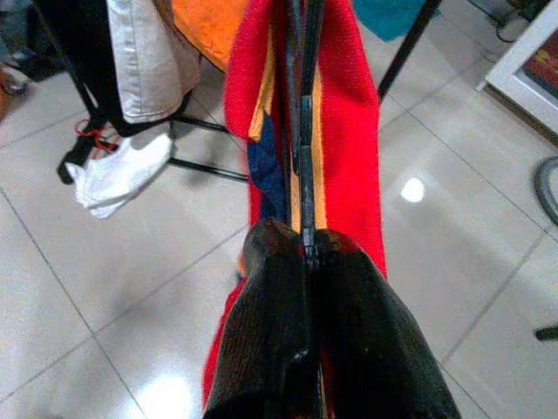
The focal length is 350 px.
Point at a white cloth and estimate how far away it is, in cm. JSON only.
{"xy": [113, 175], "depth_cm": 81.5}
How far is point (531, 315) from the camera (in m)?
0.827
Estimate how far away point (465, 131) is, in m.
1.055
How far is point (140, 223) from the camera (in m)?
0.807
